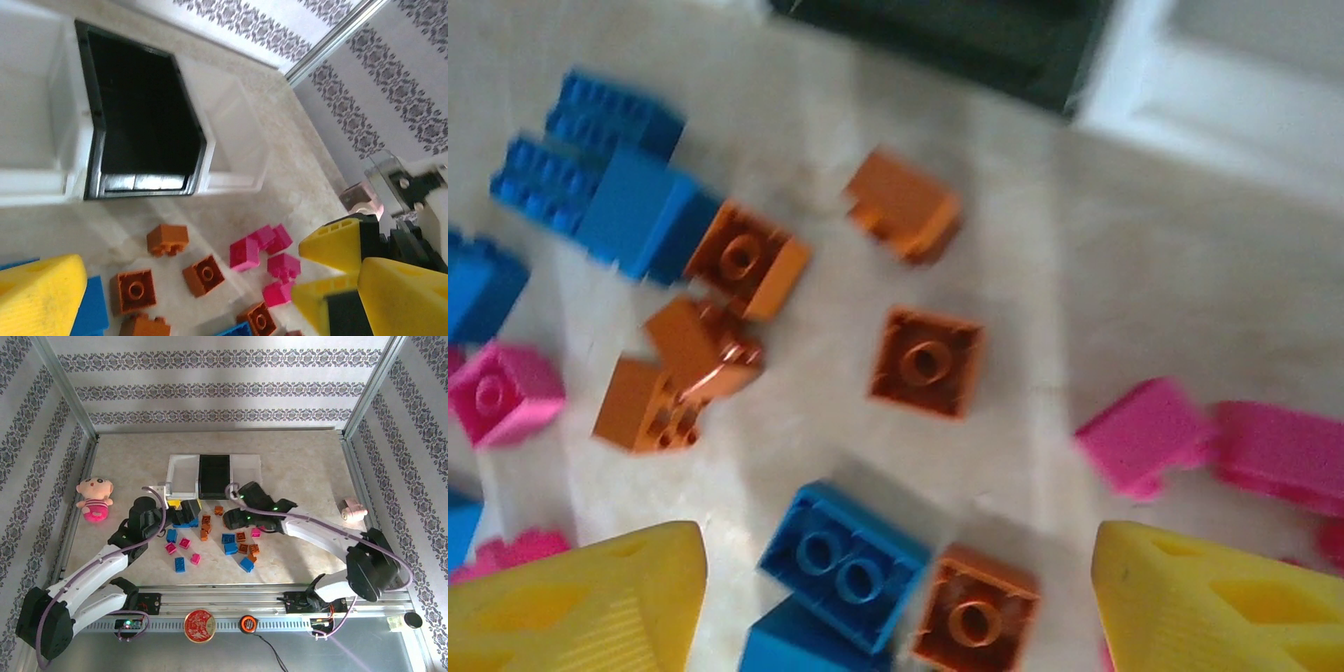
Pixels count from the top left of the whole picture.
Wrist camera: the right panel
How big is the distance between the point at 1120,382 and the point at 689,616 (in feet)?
0.48

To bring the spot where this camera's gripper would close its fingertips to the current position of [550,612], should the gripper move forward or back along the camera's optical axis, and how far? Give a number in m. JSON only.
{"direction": "back", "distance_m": 0.023}

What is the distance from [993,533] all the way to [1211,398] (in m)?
0.08

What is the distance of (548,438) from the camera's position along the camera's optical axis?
0.24 meters

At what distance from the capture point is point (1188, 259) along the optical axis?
18.3 centimetres

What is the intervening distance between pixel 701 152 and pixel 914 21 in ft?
0.35

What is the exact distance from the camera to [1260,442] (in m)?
0.14

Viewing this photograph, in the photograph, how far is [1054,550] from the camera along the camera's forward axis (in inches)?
7.21

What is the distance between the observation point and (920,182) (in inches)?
6.86

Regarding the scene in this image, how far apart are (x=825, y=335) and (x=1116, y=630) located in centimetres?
14.8

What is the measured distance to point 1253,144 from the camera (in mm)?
148

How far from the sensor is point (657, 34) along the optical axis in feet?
0.81

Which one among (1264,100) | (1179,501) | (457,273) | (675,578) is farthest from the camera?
(457,273)

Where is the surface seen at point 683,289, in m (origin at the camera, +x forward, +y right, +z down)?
(0.228, -0.088, -0.021)

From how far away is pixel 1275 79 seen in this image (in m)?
0.14

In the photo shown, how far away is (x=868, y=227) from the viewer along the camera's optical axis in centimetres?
18.5

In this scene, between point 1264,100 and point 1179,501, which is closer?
point 1264,100

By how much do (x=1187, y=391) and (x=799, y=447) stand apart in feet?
0.45

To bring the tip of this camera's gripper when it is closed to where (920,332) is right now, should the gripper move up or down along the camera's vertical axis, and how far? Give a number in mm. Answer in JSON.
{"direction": "up", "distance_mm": 38}

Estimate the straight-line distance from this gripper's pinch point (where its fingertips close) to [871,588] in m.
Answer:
0.09

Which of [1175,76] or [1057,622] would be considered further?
[1057,622]

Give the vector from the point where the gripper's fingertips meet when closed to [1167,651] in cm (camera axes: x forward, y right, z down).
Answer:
(-2.3, 3.4, 0.5)

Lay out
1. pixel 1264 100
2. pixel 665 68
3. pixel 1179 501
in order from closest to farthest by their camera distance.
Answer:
pixel 1264 100, pixel 1179 501, pixel 665 68

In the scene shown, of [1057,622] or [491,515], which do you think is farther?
[491,515]

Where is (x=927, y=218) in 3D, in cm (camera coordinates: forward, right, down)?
(17.3, 1.0, -3.9)

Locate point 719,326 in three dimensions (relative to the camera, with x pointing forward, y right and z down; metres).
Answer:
(0.196, -0.063, -0.006)

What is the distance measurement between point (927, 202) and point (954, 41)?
5.2cm
